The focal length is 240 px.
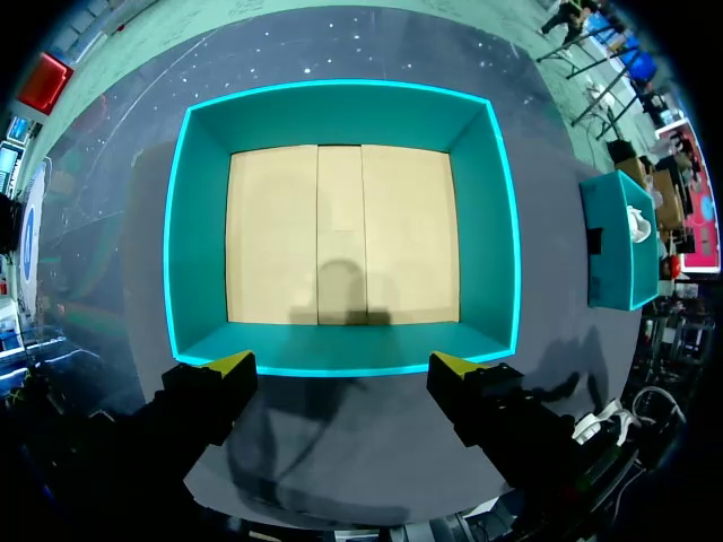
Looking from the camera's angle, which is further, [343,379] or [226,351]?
[343,379]

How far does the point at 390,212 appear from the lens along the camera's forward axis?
333 millimetres

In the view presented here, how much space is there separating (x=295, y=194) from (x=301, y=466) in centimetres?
49.1

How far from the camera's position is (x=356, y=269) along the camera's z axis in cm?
33.2

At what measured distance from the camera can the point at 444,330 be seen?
0.974ft

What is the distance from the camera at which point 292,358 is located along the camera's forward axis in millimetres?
218

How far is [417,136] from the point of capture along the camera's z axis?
0.298 metres

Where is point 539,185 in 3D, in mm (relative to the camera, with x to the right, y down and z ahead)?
(369, -168, 345)

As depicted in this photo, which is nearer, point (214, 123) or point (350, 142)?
point (214, 123)

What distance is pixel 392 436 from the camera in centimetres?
34.4

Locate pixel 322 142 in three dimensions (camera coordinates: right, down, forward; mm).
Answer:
(-46, -191, 320)

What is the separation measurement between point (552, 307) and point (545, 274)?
0.075 meters

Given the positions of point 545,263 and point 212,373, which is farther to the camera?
point 545,263

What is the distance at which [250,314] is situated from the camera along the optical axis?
1.072 ft

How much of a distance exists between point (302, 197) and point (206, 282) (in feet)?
0.587

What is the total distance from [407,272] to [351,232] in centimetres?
9.7

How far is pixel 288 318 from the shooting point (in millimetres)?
328

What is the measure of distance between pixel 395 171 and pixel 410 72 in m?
0.232

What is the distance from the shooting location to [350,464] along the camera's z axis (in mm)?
342

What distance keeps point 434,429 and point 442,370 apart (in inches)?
14.70

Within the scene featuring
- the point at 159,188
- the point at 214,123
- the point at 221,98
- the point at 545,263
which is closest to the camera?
the point at 221,98

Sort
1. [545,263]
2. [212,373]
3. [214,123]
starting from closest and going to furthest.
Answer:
[212,373], [214,123], [545,263]

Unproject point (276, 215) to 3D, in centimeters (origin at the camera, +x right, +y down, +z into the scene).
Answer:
(-11.1, -7.9, 32.6)
